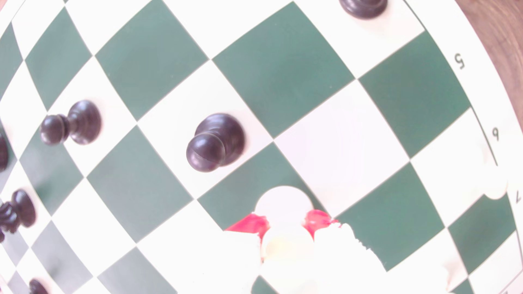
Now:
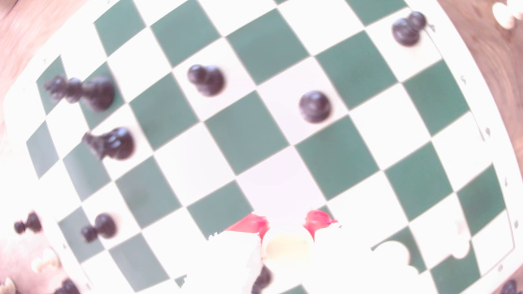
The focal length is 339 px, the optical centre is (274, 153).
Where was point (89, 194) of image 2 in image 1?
[18, 260]
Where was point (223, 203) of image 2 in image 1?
[135, 274]
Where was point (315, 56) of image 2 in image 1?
[216, 59]
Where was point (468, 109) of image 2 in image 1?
[468, 105]
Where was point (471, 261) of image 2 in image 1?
out of view
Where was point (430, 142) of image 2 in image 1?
[409, 165]
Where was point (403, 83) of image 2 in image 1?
[361, 80]
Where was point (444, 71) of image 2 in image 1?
[430, 50]
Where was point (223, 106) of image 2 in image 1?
[104, 154]
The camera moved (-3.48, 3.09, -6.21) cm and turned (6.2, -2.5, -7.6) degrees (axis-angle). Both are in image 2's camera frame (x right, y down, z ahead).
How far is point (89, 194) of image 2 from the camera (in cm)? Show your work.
In image 1: (18, 260)
Lens distortion: too large to triangulate
Depth by eye ≈ 19.4 cm
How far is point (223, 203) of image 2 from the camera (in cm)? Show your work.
In image 1: (135, 274)
Lens distortion: too large to triangulate
Depth by eye ≈ 18.7 cm
